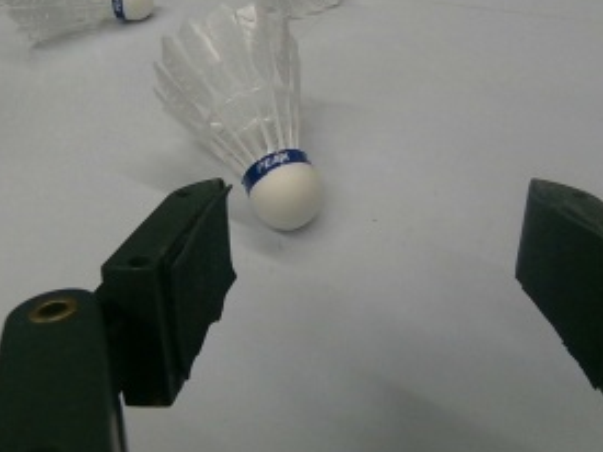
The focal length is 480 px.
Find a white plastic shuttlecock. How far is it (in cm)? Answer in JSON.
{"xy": [229, 66], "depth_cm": 17.2}
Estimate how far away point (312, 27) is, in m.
0.284
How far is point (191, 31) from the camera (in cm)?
17.2
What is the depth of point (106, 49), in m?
0.292
